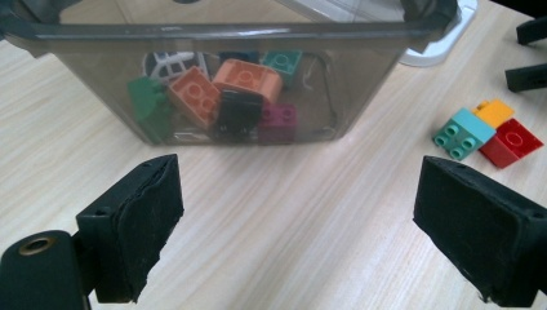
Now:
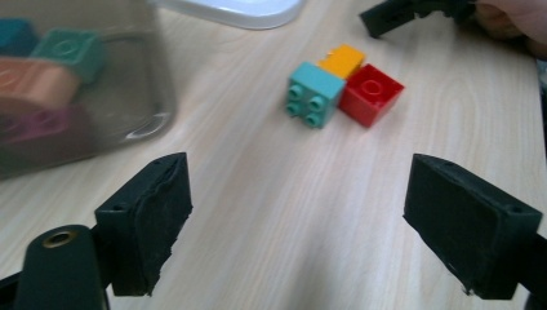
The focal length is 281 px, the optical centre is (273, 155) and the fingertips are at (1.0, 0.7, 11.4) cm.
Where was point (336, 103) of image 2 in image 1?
[479, 145]
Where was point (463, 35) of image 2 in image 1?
out of view
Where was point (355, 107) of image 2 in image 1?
[492, 150]
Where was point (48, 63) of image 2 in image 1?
[271, 70]
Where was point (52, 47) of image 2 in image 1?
[272, 58]
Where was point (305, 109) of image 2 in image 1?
[453, 143]
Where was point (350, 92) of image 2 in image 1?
[495, 139]
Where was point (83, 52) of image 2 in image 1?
[295, 65]
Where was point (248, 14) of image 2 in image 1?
[407, 53]
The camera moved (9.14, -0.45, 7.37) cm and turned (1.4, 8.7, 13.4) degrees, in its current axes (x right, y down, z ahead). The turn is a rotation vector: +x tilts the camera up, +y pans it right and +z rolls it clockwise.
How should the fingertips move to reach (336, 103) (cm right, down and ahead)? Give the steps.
Same point in image 1: (479, 145)
Lens distortion: small
Corrected for the turn = (479, 145) rotated by (-1.4, -8.7, -13.4) degrees = (413, 114)
Shift in x = 413 - 336 = 77 px
Pixels from centre = 413 - 273 = 140 px
Depth = (focal length · move right - pixels from centre · move ahead) / shift = (281 · 9.14 - 140 · 7.37) / 77 = (2568.34 - 1031.8) / 77 = 1536.54 / 77 = 20.0 cm
Right of the camera = (x - centre x) · depth / focal length = (336 - 273) · 20.0 / 281 = 4.5 cm
Down from the camera = (y - centre y) · depth / focal length = (103 - 155) · 20.0 / 281 = -3.7 cm
From the fingertips = (right, down, depth) - fingertips = (4.5, -3.7, 20.0) - (1.0, 0.7, 11.4) = (3.5, -4.4, 8.6) cm
Would closing now pinch that exact spot? no
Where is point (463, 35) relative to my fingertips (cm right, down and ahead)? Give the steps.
Same point in image 1: out of view, so can't triangulate
Depth ≈ 25.9 cm
Right of the camera ≈ 17.8 cm
Down from the camera ≈ -11.1 cm
From the fingertips = (right, down, depth) - fingertips = (17.8, -11.1, 25.9) - (1.0, 0.7, 11.4) = (16.8, -11.8, 14.5) cm
Would closing now pinch that exact spot? no
